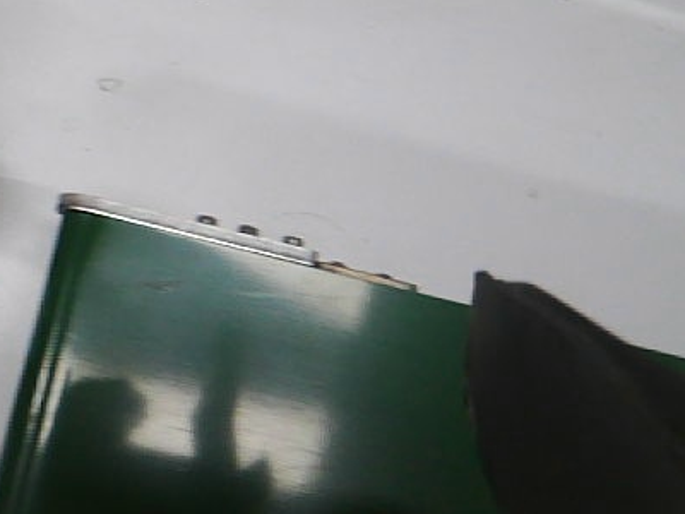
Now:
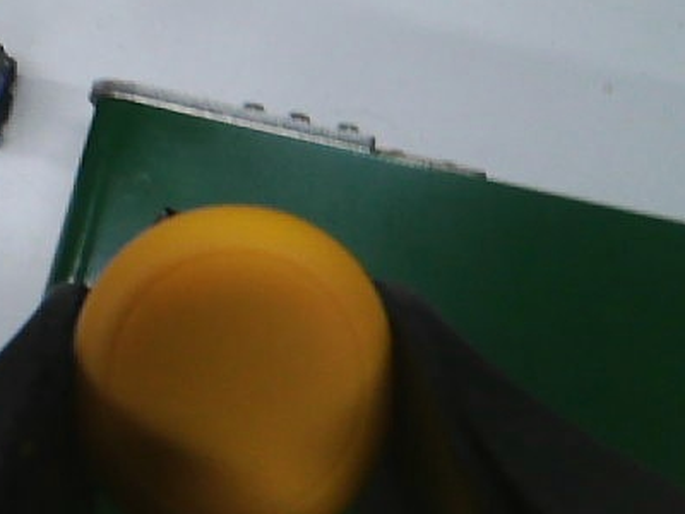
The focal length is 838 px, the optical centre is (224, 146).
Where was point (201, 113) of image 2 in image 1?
[157, 227]
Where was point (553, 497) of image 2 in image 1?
on the gripper
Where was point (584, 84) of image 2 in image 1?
[513, 186]
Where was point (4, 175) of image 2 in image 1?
out of view
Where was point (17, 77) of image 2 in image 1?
out of view
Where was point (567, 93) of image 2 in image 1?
[498, 194]
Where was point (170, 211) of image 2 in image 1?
[129, 319]
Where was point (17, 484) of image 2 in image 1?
on the gripper
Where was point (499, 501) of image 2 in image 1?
on the gripper
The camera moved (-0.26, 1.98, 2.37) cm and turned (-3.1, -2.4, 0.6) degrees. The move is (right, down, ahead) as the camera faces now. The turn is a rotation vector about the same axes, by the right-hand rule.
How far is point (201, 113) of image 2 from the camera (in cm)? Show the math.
Match in image 1: (157, 227)
Lens distortion: small
Corrected for the turn = (157, 227) rotated by (3.1, 2.4, -0.6) degrees = (193, 182)
Parallax in y = 182 - 113 = 69 px
Pixels from centre = 182 - 146 = 36 px
Depth = (focal length * move down - pixels from centre * move ahead) / parallax = (838 * 1.98 - 36 * 2.37) / 69 = (1659.24 - 85.32) / 69 = 1573.92 / 69 = 22.8 cm
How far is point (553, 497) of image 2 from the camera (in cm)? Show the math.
Match in image 1: it moves with the camera, so can't triangulate
Depth: about 7.0 cm
